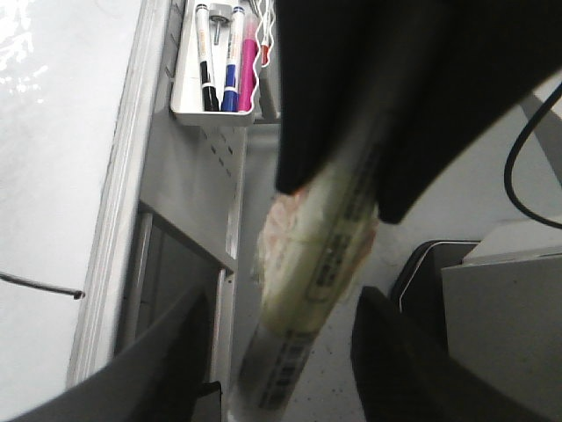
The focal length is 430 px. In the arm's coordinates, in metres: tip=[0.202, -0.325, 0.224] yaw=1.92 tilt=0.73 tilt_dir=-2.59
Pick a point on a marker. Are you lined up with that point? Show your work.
Marker: at (202, 21)
Spot straight below the gripper: (280, 316)
Gap right in the image ≈ -0.134 m
Gap up in the image ≈ 0.337 m
Image right, in the arm's axes = (cos(yaw), sin(yaw)) = (cos(1.92), sin(1.92)) = (-0.342, 0.940)
Image up, in the arm's axes = (-sin(yaw), cos(yaw)) = (-0.940, -0.342)
Move = gap right × image right + gap up × image up = -0.134 × (-0.342, 0.940) + 0.337 × (-0.940, -0.342) = (-0.271, -0.241) m
Target = tip + move = (0.202, -0.325) + (-0.271, -0.241) = (-0.069, -0.566) m
Distance to move = √((-0.271)² + (-0.241)²) = 0.363 m
Lined up (within 0.02 m)? 0.363 ≥ 0.02, so no
